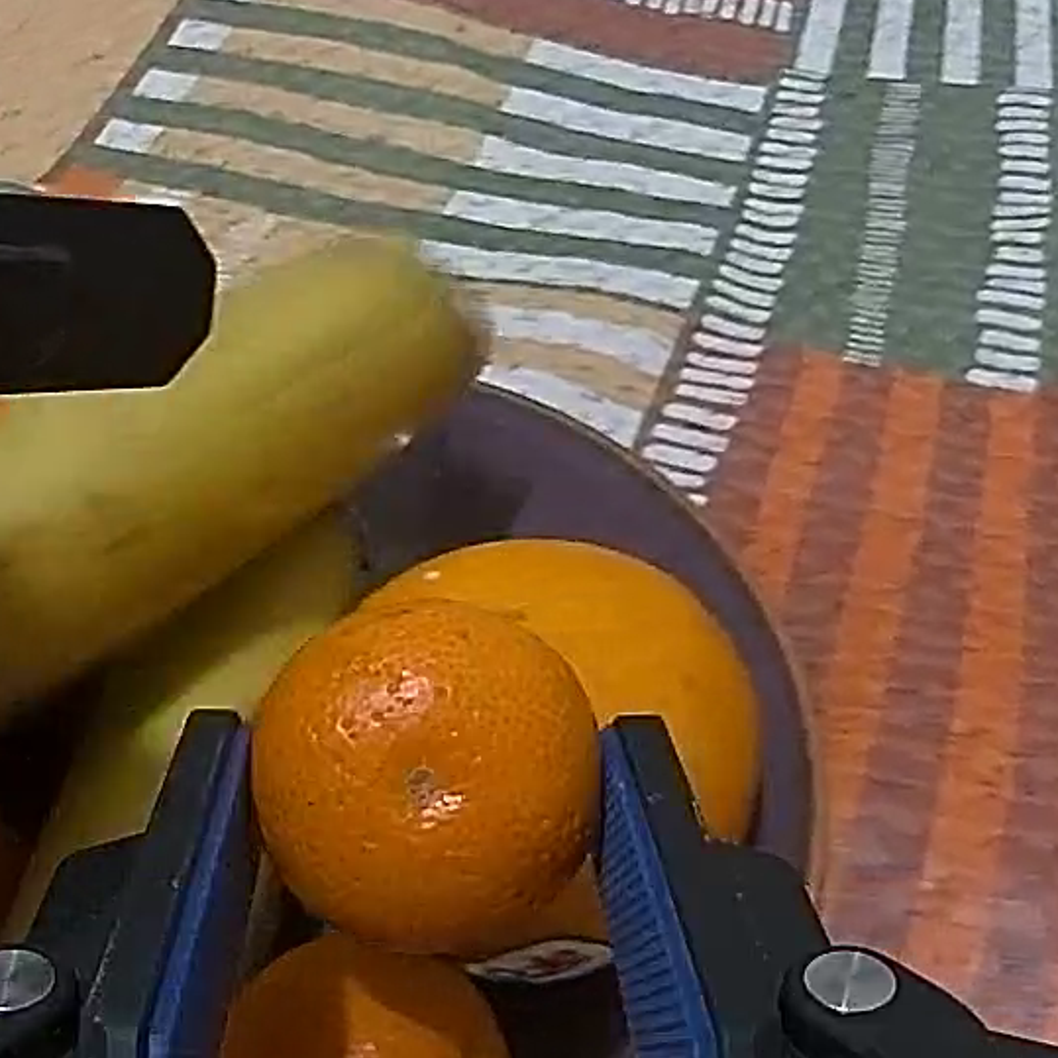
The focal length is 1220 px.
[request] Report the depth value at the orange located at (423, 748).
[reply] 4.1 in
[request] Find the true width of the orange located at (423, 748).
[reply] 1.2 in
